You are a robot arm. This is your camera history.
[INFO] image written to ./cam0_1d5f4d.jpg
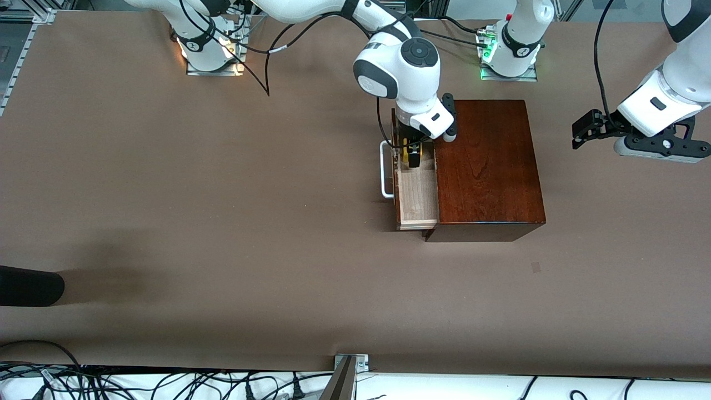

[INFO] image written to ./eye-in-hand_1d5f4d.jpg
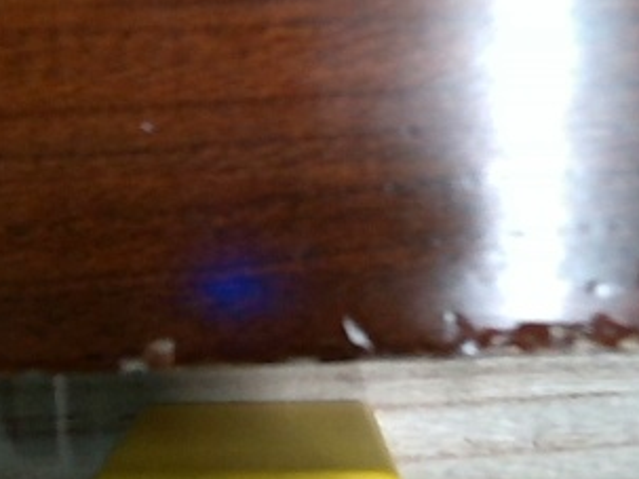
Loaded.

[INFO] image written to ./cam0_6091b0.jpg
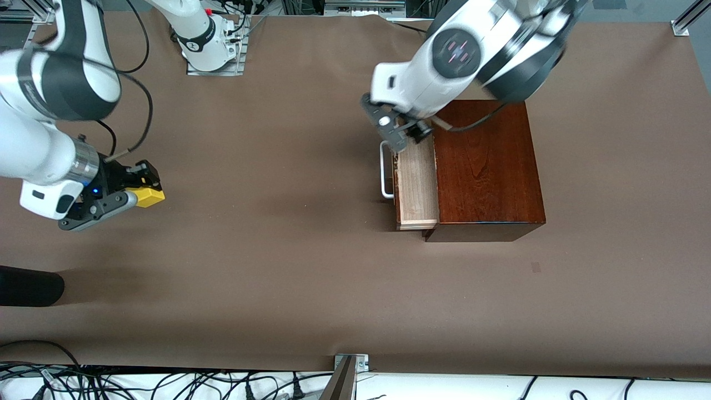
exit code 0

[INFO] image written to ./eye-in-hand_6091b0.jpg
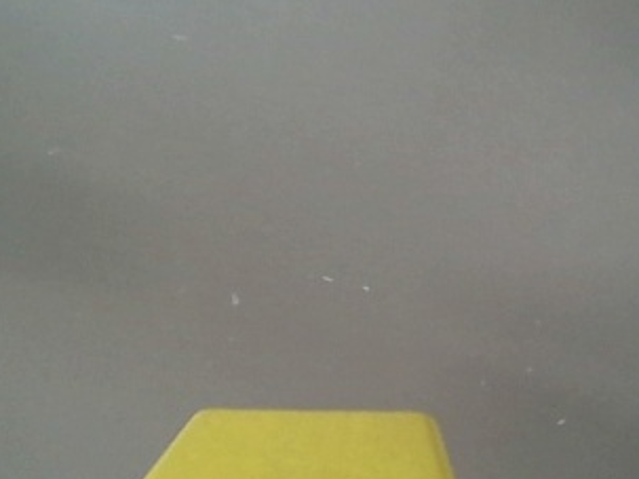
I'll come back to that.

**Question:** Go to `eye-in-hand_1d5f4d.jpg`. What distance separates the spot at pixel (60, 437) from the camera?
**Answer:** ~6.7in

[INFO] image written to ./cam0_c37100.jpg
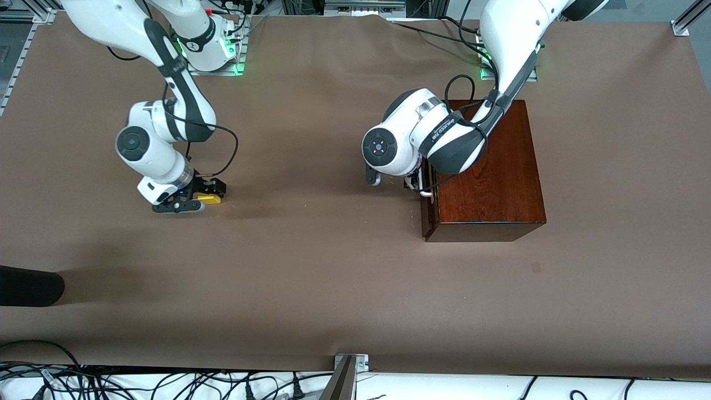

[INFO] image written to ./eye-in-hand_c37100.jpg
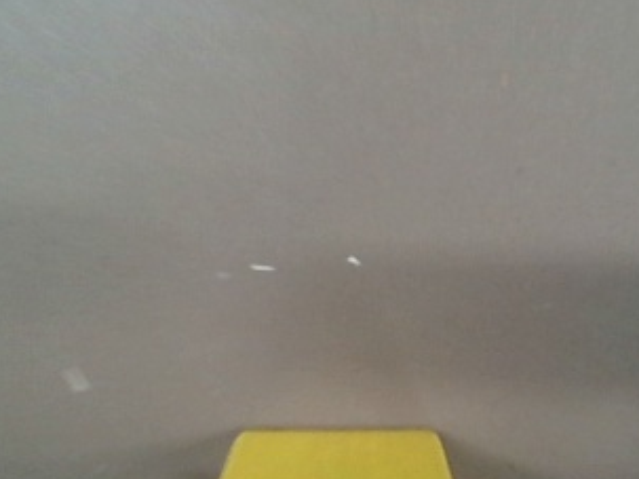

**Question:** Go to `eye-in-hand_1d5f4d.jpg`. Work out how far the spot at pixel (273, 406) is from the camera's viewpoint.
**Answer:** ~6.5in

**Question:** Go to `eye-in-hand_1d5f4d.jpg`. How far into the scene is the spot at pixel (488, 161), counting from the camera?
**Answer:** ~3.4in

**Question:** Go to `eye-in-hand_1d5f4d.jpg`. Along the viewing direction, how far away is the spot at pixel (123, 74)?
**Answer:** ~3.3in

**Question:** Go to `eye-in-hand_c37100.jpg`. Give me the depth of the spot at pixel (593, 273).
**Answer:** ~7.4in

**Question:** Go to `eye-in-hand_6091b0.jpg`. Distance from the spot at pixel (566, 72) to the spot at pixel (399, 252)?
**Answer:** ~5.0in

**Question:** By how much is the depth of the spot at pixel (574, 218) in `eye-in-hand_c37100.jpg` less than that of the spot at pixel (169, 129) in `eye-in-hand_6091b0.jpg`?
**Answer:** 10.5in

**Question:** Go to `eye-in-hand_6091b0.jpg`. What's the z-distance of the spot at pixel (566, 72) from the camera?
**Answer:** ~16.3in

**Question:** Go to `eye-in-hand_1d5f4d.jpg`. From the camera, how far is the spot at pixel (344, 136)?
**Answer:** ~3.4in

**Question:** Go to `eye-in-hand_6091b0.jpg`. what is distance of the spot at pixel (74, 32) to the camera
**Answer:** ~17.8in

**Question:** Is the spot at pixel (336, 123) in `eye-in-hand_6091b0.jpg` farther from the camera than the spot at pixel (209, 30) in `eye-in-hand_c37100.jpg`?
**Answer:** Yes

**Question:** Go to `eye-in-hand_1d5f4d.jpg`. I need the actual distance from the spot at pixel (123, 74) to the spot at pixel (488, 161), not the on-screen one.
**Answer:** ~1.5in

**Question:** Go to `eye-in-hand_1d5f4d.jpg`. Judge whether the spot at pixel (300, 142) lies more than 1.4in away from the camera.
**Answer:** Yes

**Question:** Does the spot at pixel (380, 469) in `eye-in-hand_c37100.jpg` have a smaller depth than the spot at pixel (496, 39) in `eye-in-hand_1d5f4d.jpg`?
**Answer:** No

